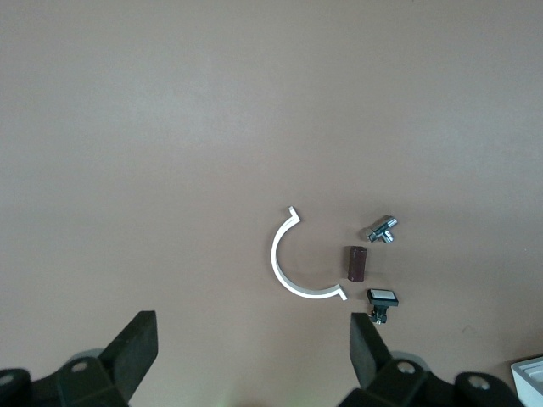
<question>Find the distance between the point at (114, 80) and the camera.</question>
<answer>approx. 587 mm</answer>
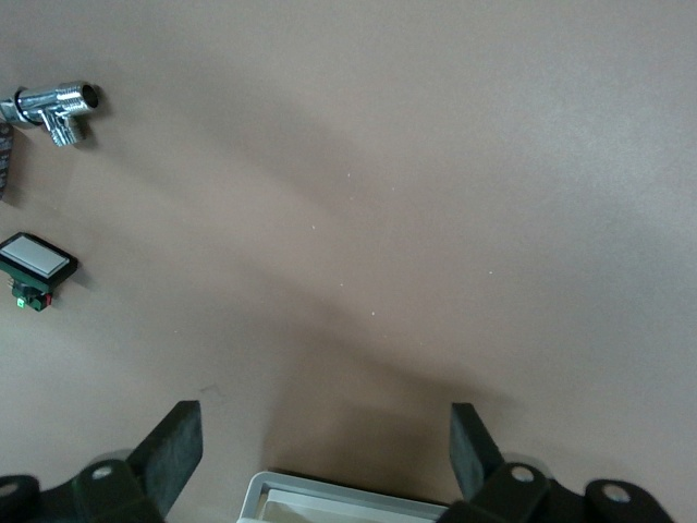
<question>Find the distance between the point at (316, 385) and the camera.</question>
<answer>approx. 383 mm</answer>
